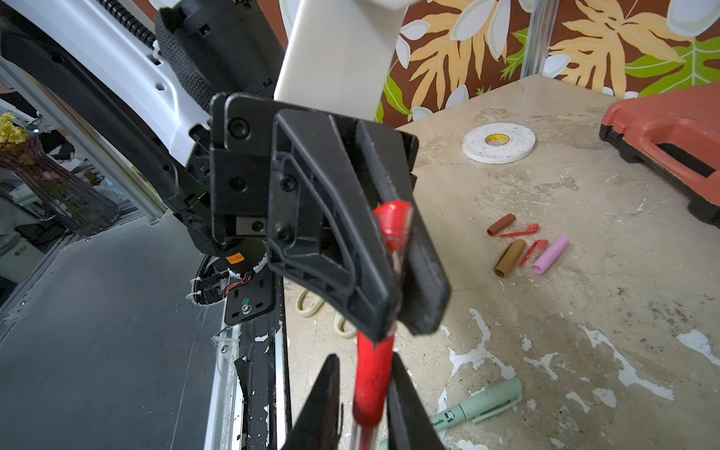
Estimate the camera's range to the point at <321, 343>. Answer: 30.8 centimetres
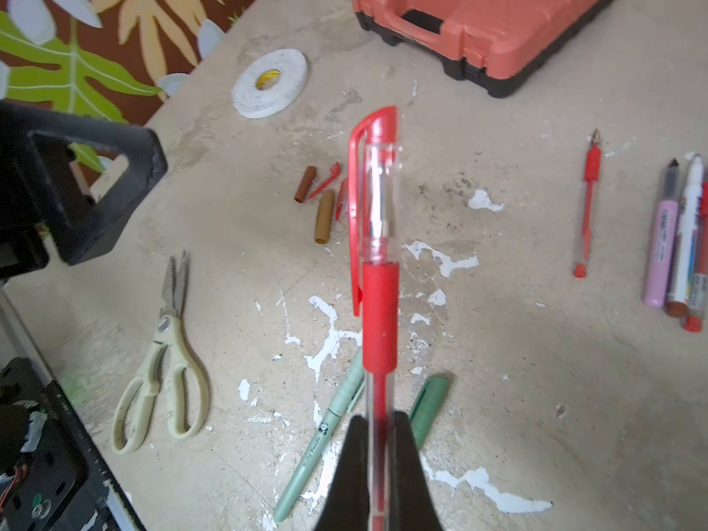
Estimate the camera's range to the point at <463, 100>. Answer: 32.5 centimetres
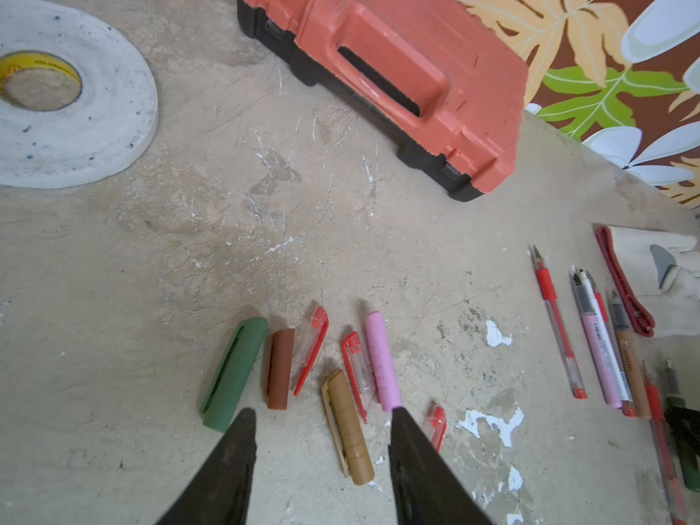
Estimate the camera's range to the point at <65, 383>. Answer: 12.8 centimetres
